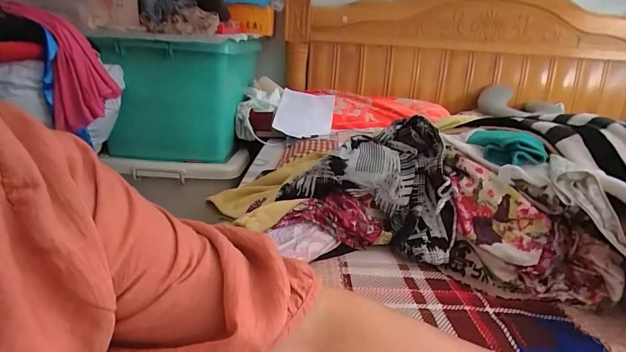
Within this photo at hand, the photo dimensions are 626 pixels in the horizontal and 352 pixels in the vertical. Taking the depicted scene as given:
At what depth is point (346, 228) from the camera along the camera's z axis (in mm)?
603

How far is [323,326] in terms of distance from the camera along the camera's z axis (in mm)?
264

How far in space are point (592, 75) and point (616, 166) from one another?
1.977 metres

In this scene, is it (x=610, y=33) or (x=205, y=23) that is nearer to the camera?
(x=205, y=23)

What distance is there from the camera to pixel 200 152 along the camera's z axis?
52.56 inches

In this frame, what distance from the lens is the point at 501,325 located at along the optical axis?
1.568ft

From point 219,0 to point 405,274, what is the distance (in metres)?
0.914

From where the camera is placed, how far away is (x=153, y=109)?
1237mm

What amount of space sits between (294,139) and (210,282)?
1072 millimetres

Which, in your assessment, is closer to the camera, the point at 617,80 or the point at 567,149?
the point at 567,149

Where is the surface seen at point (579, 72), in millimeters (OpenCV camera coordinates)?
(1513, -588, 2024)

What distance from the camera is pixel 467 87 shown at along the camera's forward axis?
6.177 feet

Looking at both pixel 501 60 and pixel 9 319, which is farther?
pixel 501 60

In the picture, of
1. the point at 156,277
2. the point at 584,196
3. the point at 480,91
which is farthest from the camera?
the point at 480,91

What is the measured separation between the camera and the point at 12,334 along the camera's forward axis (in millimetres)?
152

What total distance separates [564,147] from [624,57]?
6.782 feet

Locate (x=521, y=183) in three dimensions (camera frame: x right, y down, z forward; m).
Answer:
(0.326, 0.012, 0.557)

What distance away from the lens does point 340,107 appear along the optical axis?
152.3cm

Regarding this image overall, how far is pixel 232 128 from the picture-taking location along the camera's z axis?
4.176ft

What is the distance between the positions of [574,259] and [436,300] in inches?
8.86

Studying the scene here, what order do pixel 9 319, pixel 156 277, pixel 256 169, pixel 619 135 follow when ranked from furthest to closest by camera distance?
pixel 256 169 > pixel 619 135 > pixel 156 277 > pixel 9 319

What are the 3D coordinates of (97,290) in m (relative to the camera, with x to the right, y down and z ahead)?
(-0.106, 0.056, 0.176)

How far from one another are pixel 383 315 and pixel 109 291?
19.0 centimetres
